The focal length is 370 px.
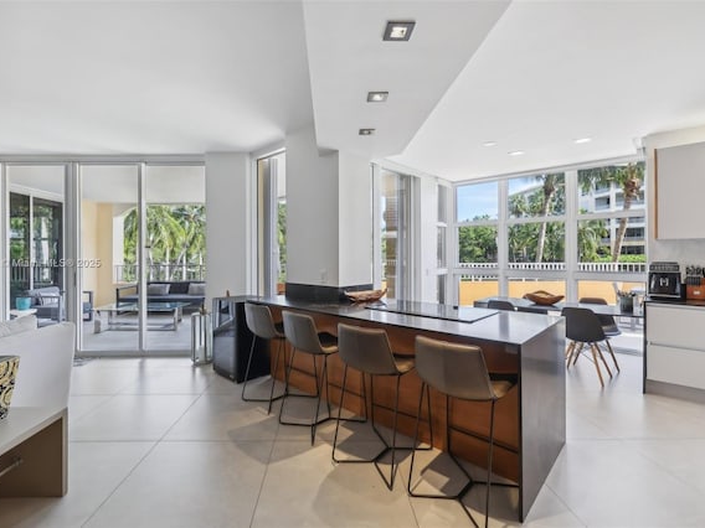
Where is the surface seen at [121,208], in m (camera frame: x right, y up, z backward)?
(-3.63, 0.86, -5.69)

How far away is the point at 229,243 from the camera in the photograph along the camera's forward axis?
497cm

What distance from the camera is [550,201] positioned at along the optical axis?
592 centimetres

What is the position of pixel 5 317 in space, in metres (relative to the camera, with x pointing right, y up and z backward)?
(-4.81, -0.75, -4.96)

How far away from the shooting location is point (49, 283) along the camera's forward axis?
5093mm

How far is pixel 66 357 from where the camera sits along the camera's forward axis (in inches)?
113

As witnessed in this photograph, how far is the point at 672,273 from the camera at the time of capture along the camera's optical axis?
3886 millimetres

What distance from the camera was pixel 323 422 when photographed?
10.1 ft

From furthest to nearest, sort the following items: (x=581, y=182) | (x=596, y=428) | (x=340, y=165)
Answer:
(x=581, y=182), (x=340, y=165), (x=596, y=428)

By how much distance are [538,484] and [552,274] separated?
4.41 m

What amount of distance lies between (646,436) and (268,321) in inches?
122

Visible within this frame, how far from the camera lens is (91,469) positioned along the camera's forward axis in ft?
7.69

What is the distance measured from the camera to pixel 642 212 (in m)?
5.15

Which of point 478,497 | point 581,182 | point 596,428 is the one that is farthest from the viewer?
point 581,182

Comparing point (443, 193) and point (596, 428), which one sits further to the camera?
point (443, 193)

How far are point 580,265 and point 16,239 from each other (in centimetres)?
811

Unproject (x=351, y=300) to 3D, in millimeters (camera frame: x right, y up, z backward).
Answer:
(-12, -370, -3750)

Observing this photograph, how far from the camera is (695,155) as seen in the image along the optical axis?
12.1 feet

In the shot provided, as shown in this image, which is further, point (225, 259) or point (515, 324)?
point (225, 259)

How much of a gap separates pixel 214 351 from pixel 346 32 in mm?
3806

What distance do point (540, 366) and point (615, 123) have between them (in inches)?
117

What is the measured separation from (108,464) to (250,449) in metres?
0.91

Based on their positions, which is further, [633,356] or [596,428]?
[633,356]
